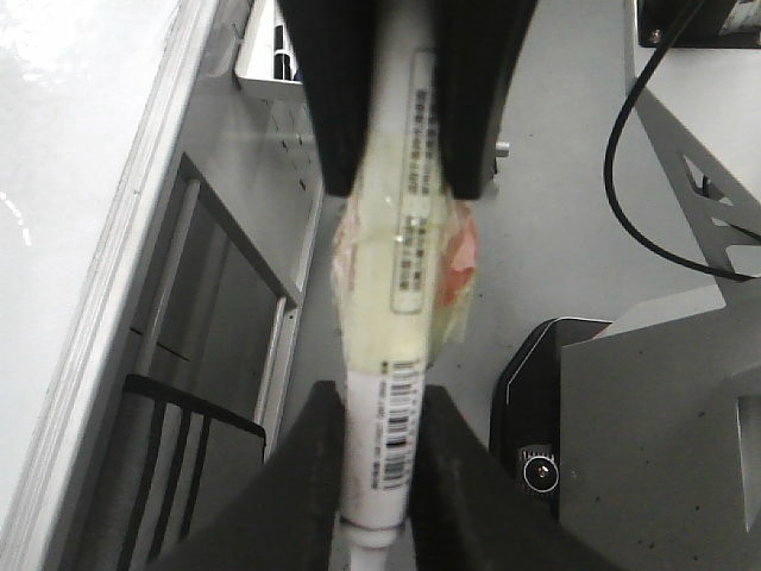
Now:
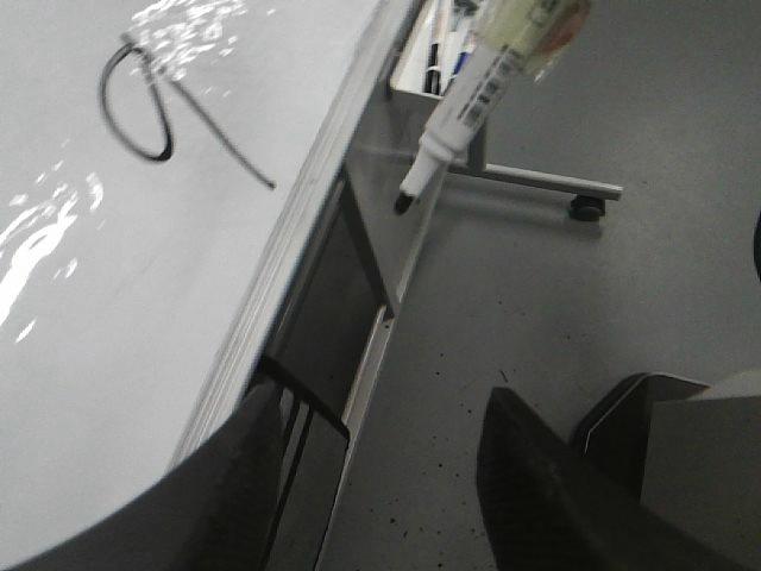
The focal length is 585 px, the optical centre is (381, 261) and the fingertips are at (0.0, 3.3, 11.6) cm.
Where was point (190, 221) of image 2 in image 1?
out of view
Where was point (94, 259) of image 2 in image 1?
out of view
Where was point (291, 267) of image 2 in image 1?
[124, 282]
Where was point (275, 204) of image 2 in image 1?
[93, 221]
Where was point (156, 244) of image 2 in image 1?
out of view
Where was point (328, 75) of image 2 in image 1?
[136, 77]
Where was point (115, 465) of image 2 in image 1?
out of view
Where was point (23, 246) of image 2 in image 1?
out of view
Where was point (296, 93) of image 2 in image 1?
[99, 101]
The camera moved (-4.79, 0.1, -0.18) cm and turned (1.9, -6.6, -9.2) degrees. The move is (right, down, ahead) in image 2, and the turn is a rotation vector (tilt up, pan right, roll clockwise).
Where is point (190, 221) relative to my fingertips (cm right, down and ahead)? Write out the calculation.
Match in image 1: out of view, so can't triangulate
Depth ≈ 27.7 cm
Right of the camera = (x - centre x) · depth / focal length = (190 - 381) · 27.7 / 585 = -9.0 cm
Down from the camera = (y - centre y) · depth / focal length = (221 - 261) · 27.7 / 585 = -1.9 cm
Offset = (right, down, depth) - fingertips = (-9.0, -1.9, 27.7) - (0.0, 3.3, 11.6) = (-9.0, -5.2, 16.1) cm
Would closing now pinch that exact spot? no
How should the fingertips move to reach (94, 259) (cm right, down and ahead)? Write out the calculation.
Match in image 1: out of view, so can't triangulate
Depth ≈ 24.9 cm
Right of the camera = (x - centre x) · depth / focal length = (94 - 381) · 24.9 / 585 = -12.2 cm
Down from the camera = (y - centre y) · depth / focal length = (259 - 261) · 24.9 / 585 = -0.1 cm
Offset = (right, down, depth) - fingertips = (-12.2, -0.1, 24.9) - (0.0, 3.3, 11.6) = (-12.2, -3.4, 13.3) cm
Would closing now pinch that exact spot? no
